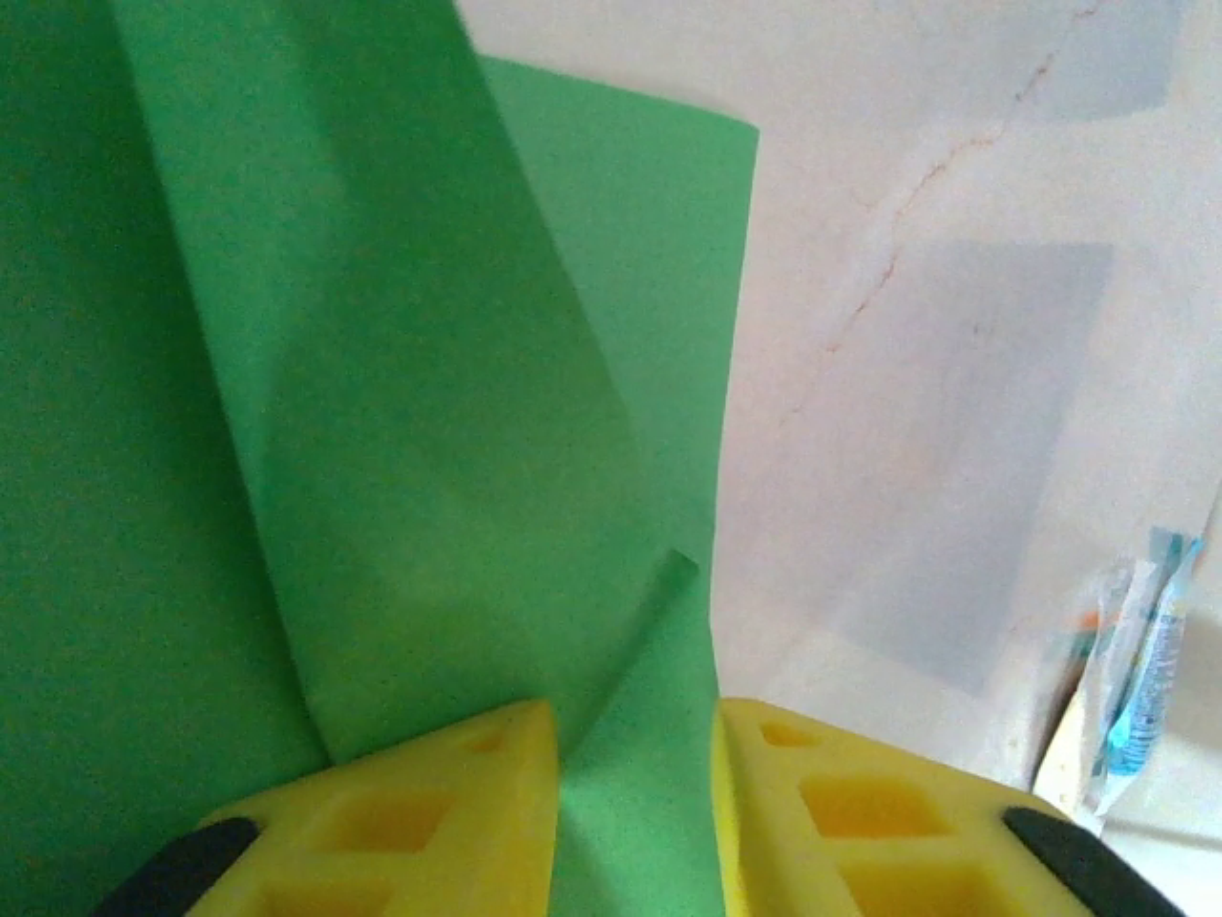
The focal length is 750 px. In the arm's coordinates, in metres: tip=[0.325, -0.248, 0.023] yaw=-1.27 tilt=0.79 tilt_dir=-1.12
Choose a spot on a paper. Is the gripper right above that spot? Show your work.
Paper: pixel (384, 383)
Spot straight below the gripper: (588, 713)
Offset right in the picture ≈ -0.023 m
Offset up in the picture ≈ 0.048 m
Picture right, in the arm's axes = (cos(yaw), sin(yaw)) = (cos(-1.27), sin(-1.27)) = (0.296, -0.955)
Picture up, in the arm's axes = (-sin(yaw), cos(yaw)) = (0.955, 0.296)
Move = offset right × picture right + offset up × picture up = -0.023 × (0.296, -0.955) + 0.048 × (0.955, 0.296) = (0.039, 0.036) m
Target = tip + move = (0.325, -0.248) + (0.039, 0.036) = (0.364, -0.212) m
Length of the move = √(0.039² + 0.036²) = 0.053 m
Lined up (within 0.02 m)? 0.053 ≥ 0.02, so no
